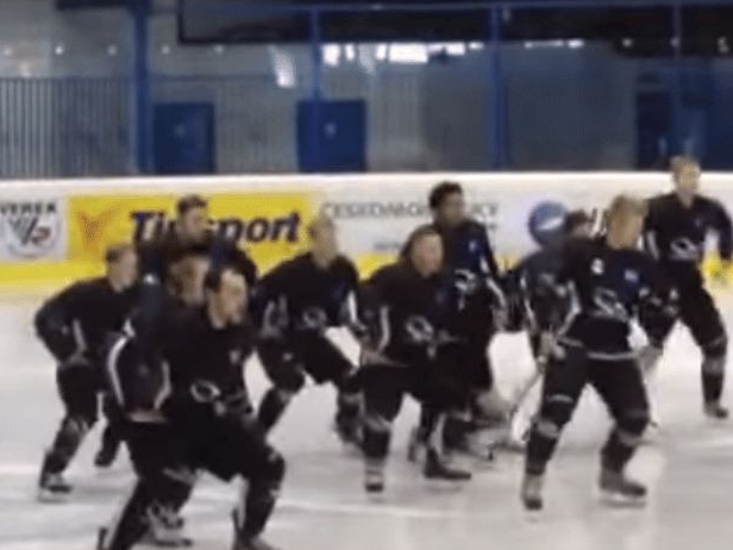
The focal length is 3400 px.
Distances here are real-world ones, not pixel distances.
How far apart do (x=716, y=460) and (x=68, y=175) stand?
17.0m

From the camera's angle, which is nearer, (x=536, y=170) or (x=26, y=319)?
(x=26, y=319)

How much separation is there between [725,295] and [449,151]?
22.4 feet

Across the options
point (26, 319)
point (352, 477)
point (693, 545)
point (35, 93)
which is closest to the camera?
point (693, 545)

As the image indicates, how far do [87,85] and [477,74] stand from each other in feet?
13.2

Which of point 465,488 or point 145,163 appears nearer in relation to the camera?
point 465,488

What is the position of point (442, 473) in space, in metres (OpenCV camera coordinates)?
(0.39, 1.02, 17.50)

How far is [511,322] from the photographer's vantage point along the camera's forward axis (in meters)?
18.1

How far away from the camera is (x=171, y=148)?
35.6 m

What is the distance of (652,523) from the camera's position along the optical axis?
52.5 ft

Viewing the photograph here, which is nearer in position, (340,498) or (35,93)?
(340,498)

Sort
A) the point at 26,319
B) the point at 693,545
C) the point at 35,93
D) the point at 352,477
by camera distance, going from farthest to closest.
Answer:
the point at 35,93, the point at 26,319, the point at 352,477, the point at 693,545

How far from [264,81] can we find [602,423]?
15.9 metres

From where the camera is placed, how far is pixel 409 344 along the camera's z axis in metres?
17.1

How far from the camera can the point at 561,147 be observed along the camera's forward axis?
35.4 metres

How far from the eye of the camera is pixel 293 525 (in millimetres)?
16085

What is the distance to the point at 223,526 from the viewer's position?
52.5 feet

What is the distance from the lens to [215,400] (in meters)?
13.7

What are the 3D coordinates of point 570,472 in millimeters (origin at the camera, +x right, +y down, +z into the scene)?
(1078, 1042, 17989)

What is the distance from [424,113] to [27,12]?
5.49 metres

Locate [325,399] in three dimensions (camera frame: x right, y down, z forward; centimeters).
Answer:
(-26, 79, 2173)

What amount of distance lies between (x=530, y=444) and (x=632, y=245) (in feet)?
3.66

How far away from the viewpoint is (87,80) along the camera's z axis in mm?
35158
